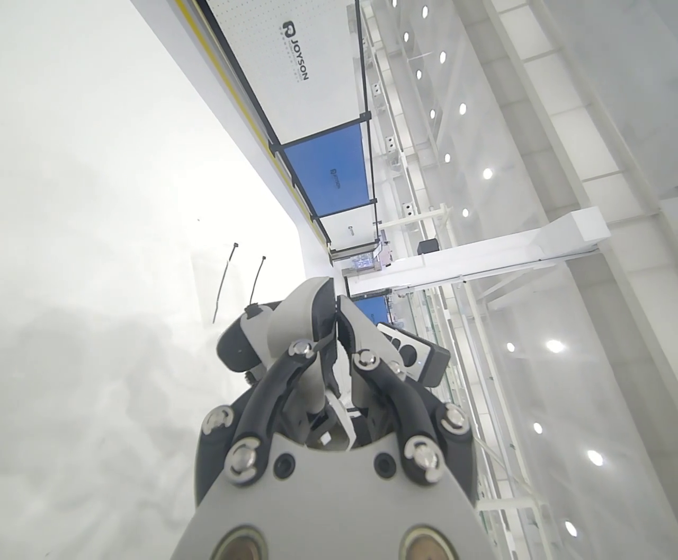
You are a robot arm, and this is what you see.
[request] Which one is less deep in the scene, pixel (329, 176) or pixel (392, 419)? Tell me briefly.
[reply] Pixel (392, 419).
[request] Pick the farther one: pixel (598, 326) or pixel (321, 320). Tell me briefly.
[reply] Looks like pixel (598, 326).
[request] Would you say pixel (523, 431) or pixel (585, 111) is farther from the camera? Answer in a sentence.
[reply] That would be pixel (523, 431).
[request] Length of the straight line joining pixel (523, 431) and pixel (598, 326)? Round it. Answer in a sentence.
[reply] They're about 2.2 metres apart.
